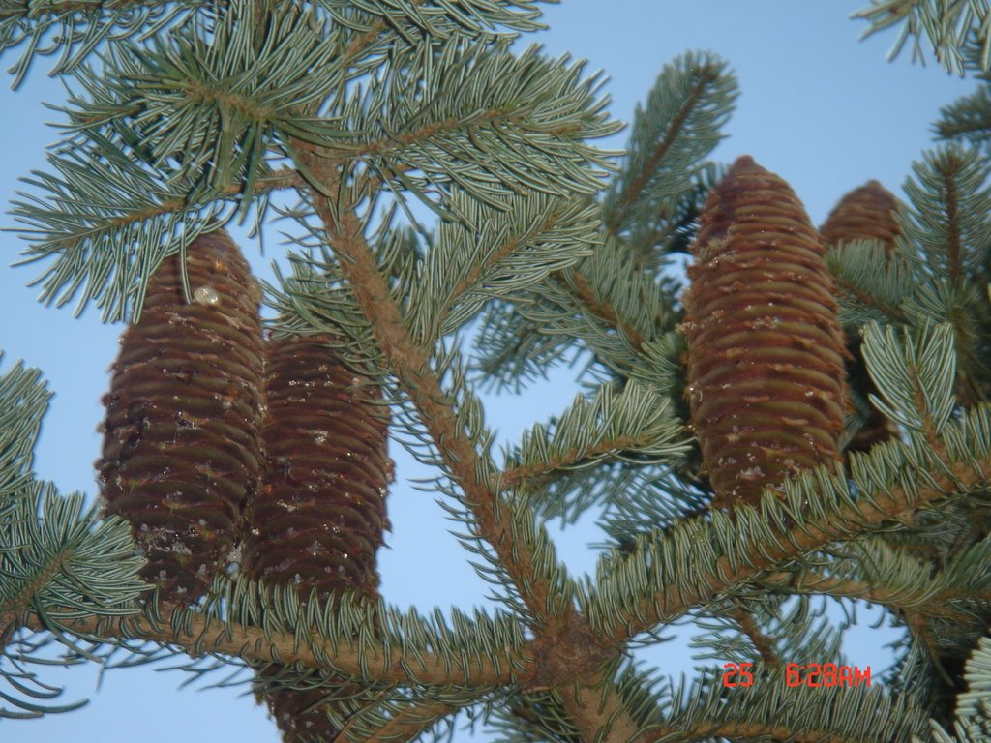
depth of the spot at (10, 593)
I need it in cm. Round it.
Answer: It's roughly 41 centimetres from the lens.
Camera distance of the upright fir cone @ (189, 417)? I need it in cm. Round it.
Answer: I'd say 47 centimetres.
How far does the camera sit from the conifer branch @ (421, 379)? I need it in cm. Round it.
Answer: 44 centimetres, roughly.
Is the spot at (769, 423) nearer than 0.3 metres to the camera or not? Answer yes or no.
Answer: No
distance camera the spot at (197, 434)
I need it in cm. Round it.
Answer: 47 centimetres, roughly.
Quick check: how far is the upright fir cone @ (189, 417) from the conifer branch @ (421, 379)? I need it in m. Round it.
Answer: My estimate is 0.08 metres.
